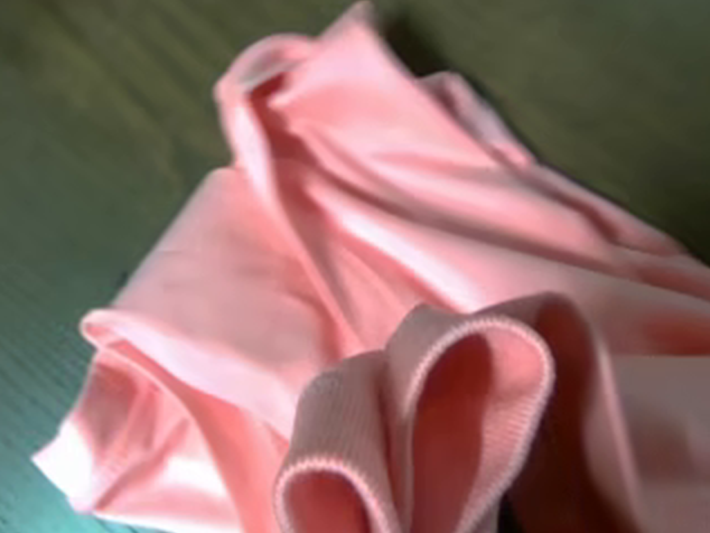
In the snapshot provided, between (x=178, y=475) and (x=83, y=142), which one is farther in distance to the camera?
(x=83, y=142)

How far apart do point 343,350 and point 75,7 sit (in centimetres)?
15.7

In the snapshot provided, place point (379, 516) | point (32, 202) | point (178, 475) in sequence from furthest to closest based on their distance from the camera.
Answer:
point (32, 202) → point (178, 475) → point (379, 516)

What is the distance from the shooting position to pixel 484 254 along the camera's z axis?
0.718ft

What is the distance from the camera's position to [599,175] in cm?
23.2

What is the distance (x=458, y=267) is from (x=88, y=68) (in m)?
0.147

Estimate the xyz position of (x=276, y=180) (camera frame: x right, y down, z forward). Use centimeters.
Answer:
(-2.4, -2.8, 23.2)

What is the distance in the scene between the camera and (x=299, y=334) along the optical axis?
0.221m

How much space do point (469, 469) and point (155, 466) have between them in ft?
0.556

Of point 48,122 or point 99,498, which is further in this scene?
point 48,122

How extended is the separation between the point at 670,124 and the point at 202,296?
0.161 meters

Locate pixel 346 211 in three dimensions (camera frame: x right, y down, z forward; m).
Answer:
(-0.002, -0.017, 0.228)

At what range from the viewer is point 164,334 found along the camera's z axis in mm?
223

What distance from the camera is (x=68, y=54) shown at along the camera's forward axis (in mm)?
257

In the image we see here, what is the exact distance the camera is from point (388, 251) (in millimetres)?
224

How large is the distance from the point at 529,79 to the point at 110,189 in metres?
0.146

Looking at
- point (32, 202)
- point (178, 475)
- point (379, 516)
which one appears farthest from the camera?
point (32, 202)

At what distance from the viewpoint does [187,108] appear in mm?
250

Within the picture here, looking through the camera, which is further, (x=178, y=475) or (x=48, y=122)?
(x=48, y=122)

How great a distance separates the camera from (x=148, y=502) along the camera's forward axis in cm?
22.7

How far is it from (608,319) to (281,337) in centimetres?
9.7

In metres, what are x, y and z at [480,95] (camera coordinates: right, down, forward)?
(0.042, -0.058, 0.240)

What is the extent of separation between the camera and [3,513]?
23.6 centimetres
